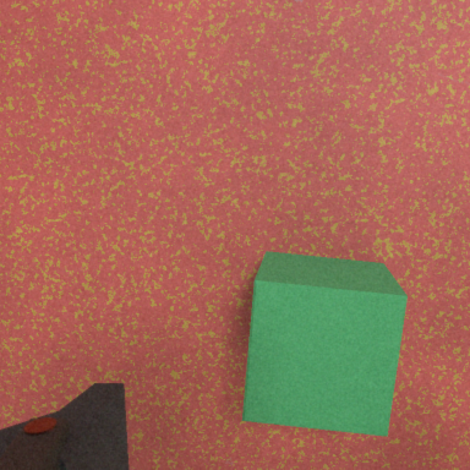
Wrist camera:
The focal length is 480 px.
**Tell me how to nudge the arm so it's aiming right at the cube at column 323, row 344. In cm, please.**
0.2 cm left, 0.2 cm up

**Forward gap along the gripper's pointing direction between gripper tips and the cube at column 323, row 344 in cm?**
4.2 cm

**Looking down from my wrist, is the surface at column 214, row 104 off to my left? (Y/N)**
Y

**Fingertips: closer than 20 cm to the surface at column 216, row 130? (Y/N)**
Y

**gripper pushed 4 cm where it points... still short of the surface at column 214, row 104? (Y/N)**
Y

